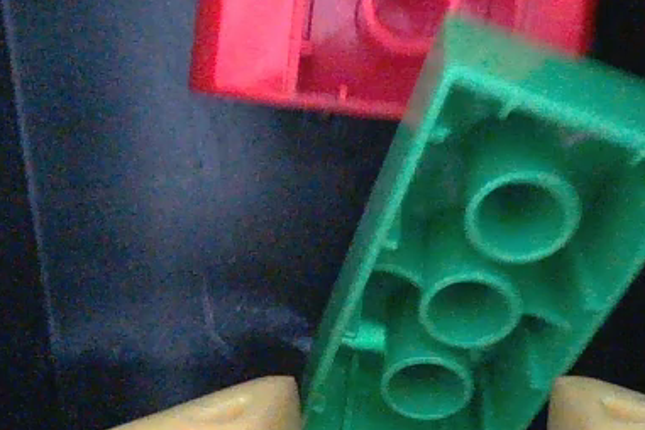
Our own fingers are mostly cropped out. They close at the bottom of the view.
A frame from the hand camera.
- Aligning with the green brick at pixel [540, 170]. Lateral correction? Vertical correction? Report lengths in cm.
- 1.3 cm right and 3.7 cm up.
